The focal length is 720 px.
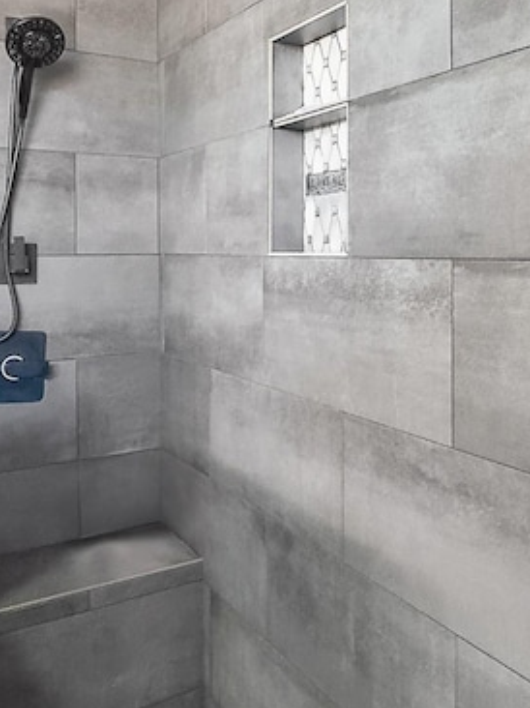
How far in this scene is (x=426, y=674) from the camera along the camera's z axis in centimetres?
126

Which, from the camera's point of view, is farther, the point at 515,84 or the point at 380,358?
the point at 380,358

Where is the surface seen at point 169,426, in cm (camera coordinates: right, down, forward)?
(-28, 19, 222)

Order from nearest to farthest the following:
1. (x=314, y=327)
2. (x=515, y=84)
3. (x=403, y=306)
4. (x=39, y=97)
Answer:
(x=515, y=84) → (x=403, y=306) → (x=314, y=327) → (x=39, y=97)

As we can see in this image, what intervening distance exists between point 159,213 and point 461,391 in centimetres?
132

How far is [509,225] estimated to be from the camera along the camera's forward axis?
99 centimetres

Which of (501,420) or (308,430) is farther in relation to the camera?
(308,430)

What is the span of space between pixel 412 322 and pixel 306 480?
487 millimetres

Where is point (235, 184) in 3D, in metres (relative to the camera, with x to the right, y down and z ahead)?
(-0.07, -0.43, 1.74)

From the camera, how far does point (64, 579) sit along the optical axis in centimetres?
196

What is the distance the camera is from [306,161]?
160 cm

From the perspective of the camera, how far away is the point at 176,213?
2.07 meters

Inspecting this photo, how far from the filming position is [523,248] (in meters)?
0.97

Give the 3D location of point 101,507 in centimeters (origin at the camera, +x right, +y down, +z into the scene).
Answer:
(-47, 42, 222)

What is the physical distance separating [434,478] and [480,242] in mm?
394

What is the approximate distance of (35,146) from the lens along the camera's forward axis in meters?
1.97

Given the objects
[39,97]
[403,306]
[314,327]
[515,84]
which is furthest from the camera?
[39,97]

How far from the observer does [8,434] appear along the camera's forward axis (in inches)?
80.9

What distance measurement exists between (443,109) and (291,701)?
127 cm

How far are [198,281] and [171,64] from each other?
670mm

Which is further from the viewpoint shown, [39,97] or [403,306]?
[39,97]

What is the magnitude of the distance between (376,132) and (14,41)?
112 cm

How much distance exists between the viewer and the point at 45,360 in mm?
2074
